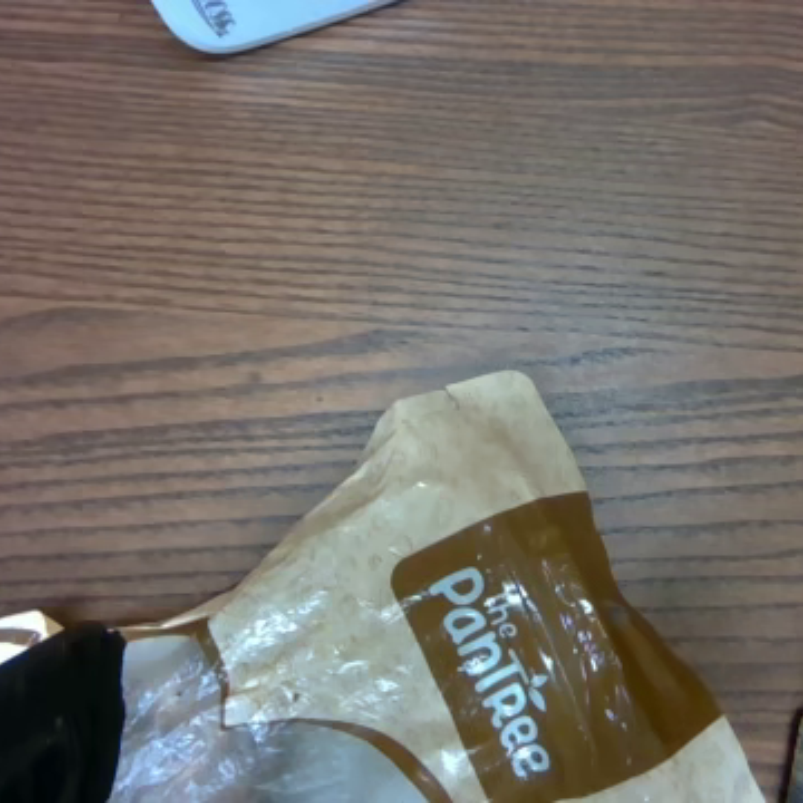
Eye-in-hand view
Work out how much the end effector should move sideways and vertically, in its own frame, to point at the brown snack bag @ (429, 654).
1.9 cm left, then 6.0 cm down

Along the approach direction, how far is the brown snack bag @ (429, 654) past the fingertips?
6.4 cm

